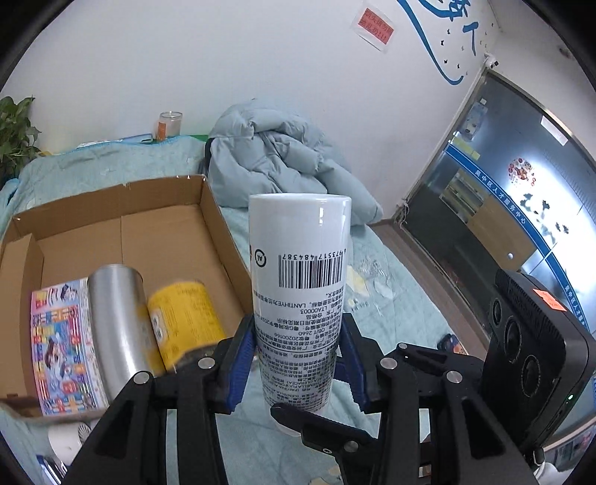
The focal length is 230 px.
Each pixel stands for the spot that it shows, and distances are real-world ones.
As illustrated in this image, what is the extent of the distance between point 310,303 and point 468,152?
2.529 metres

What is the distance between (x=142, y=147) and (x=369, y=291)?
792 millimetres

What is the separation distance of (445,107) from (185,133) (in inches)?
79.78

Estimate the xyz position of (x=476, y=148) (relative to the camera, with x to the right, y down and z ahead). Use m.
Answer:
(1.750, -1.079, 1.539)

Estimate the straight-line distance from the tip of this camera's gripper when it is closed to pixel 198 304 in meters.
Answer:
0.158

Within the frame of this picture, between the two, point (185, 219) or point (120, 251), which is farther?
point (185, 219)

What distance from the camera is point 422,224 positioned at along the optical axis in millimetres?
2286

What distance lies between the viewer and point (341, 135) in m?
1.177

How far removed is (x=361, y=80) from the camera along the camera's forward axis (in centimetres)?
90.2

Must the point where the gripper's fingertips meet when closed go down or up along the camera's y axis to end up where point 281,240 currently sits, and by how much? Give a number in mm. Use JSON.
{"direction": "up", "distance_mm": 42}

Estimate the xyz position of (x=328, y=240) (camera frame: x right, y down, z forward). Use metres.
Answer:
(0.012, -0.007, 0.088)

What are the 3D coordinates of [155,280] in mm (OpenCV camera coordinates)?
(-225, 34, 312)

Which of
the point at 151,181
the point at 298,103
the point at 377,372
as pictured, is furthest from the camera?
the point at 298,103

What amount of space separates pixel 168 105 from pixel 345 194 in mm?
710

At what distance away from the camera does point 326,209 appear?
8.5cm

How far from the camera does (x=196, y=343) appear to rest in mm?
210

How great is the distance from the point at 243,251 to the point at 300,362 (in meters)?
0.351

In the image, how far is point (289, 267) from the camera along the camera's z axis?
9.0 centimetres

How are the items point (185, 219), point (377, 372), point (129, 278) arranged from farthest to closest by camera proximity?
point (185, 219) → point (129, 278) → point (377, 372)

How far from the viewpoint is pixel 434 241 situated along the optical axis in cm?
222.9

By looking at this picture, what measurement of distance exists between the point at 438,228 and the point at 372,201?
211.1cm

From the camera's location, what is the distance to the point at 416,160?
71.72 inches

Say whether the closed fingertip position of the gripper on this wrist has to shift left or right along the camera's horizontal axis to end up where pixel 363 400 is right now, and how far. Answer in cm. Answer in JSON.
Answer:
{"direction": "right", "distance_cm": 2.5}

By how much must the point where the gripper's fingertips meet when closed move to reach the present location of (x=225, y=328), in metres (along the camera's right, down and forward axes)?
(-0.105, 0.066, 0.183)

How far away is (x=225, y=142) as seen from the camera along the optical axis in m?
0.463

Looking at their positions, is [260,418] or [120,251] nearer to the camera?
[260,418]
